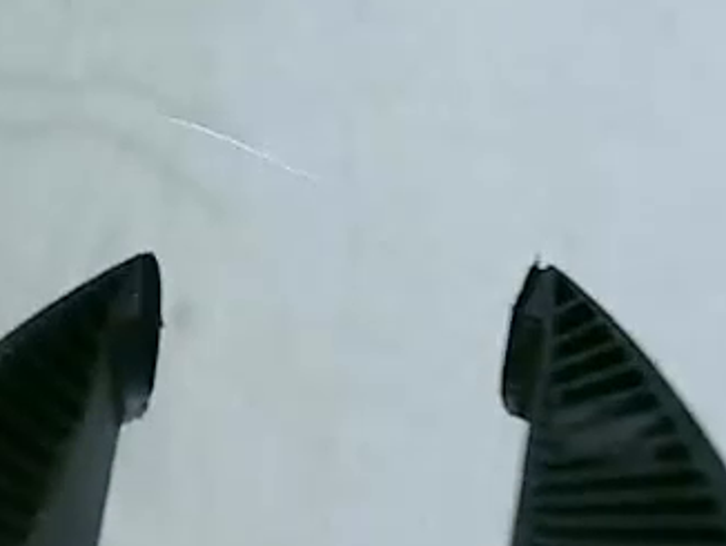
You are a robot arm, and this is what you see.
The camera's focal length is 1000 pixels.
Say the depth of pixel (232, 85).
11.7 inches.
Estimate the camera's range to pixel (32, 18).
10.6 inches.
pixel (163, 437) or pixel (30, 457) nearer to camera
Pixel (30, 457).
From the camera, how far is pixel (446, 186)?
13.0 inches.
